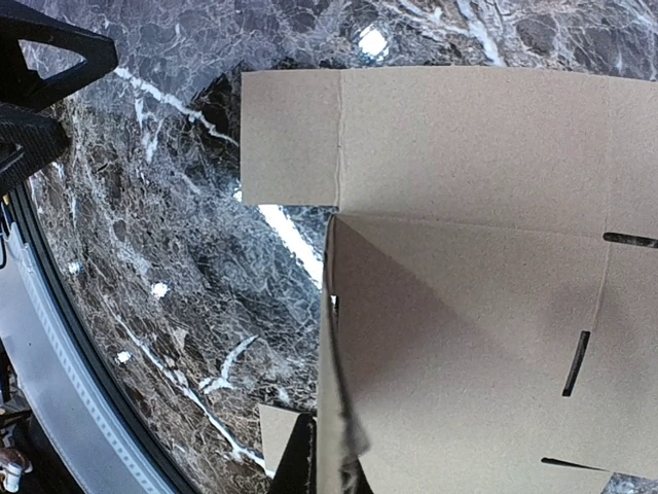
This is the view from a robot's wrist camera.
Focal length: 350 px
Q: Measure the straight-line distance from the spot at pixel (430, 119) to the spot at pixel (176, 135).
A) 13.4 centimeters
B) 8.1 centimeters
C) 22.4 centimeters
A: A
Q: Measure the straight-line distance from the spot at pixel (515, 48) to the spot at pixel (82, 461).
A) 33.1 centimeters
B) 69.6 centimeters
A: B
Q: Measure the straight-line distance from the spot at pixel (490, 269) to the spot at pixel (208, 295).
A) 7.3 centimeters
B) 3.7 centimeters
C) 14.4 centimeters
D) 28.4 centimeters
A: C
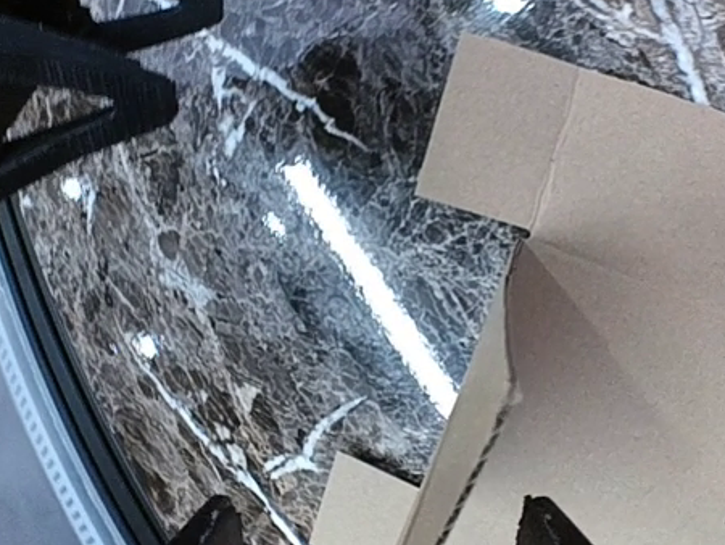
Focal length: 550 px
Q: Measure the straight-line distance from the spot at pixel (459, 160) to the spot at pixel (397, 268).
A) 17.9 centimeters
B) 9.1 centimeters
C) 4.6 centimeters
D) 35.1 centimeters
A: C
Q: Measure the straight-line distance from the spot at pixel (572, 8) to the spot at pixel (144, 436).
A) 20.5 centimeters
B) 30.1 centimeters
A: B
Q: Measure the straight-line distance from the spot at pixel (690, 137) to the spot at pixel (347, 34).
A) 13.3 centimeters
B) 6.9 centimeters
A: A
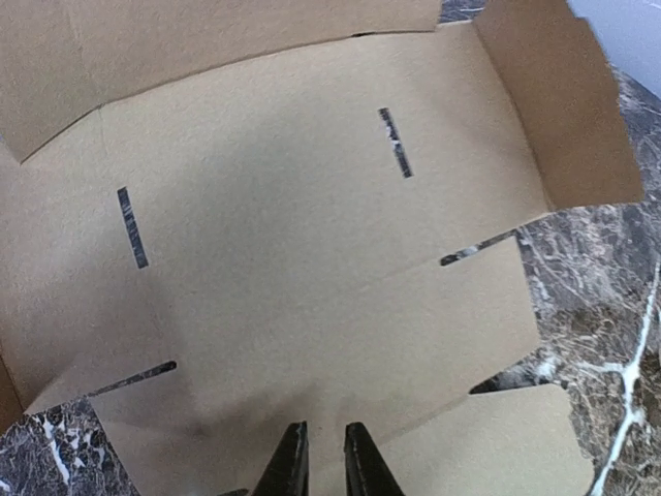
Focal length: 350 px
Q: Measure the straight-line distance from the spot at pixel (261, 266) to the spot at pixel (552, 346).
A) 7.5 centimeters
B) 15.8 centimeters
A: B
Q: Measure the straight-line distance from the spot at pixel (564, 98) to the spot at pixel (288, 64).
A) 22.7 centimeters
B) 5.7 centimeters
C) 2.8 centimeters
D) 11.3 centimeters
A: D
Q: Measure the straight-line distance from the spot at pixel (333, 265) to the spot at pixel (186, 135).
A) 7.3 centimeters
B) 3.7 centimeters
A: A
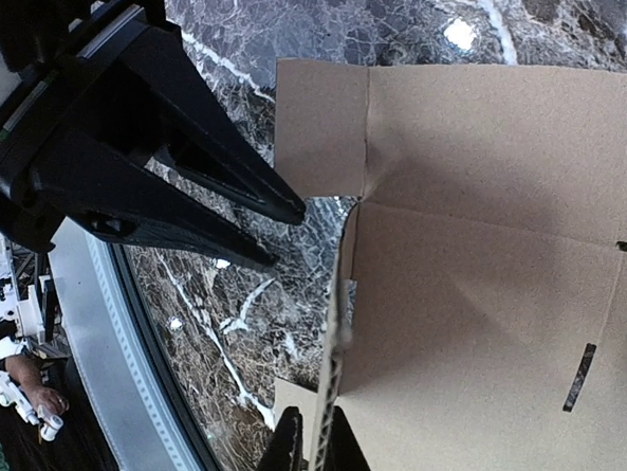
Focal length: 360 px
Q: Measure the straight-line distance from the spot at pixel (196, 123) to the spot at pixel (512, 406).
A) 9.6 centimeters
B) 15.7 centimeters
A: B
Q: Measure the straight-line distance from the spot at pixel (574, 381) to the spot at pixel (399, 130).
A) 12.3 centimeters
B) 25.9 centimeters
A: A
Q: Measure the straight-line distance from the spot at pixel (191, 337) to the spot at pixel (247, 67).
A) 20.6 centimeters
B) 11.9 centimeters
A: A
